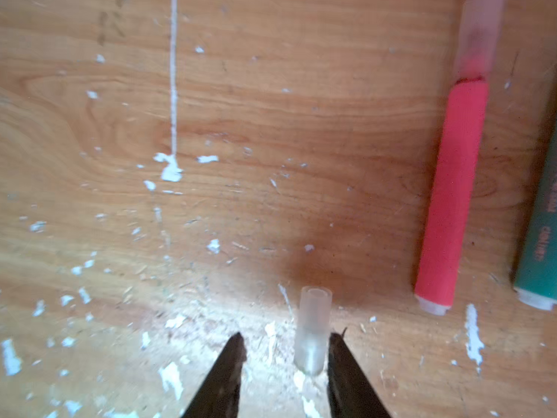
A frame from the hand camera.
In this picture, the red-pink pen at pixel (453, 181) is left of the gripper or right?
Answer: Right
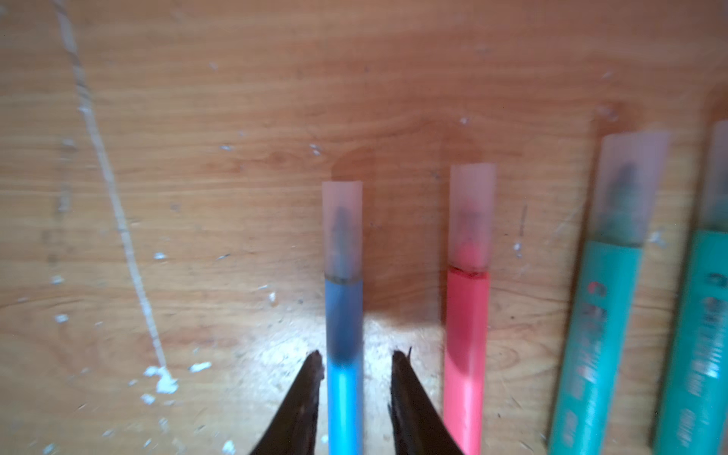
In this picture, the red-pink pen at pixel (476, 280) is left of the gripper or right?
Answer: Right
